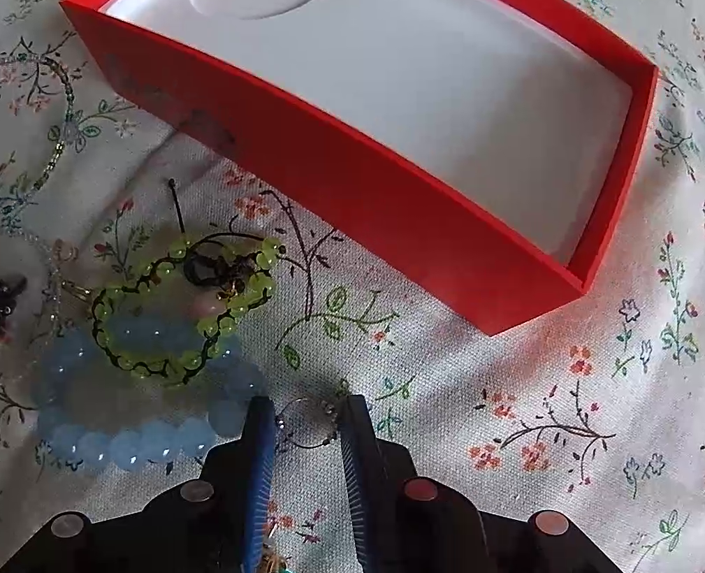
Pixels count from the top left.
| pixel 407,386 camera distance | 13 centimeters. |
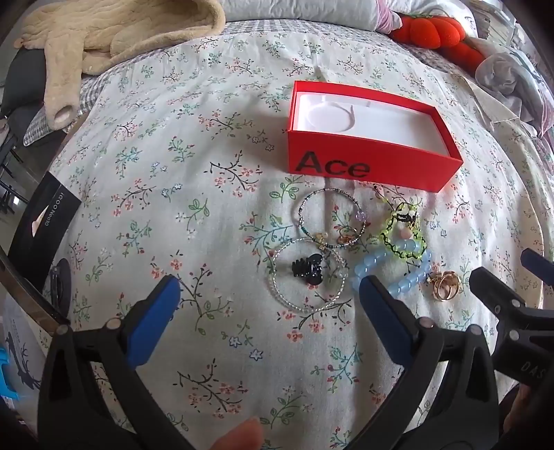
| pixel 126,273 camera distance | 16 centimeters. |
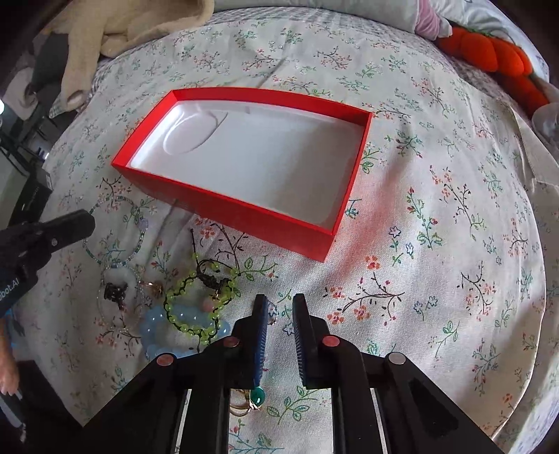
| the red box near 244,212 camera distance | 11 centimeters. |
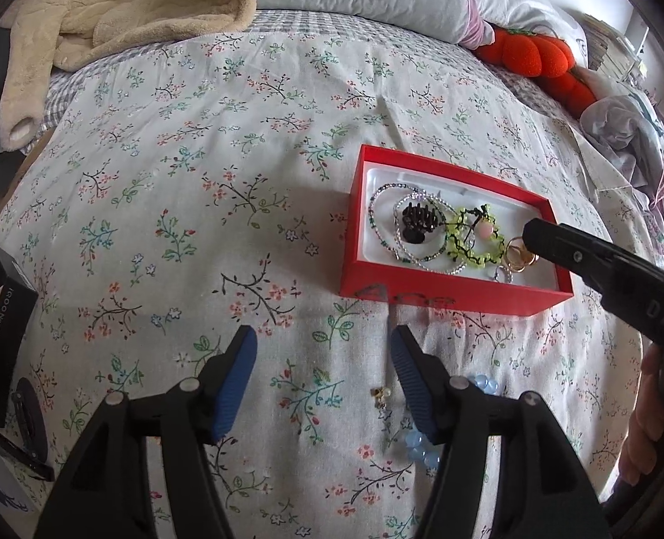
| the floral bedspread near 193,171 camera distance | 21 centimeters. |
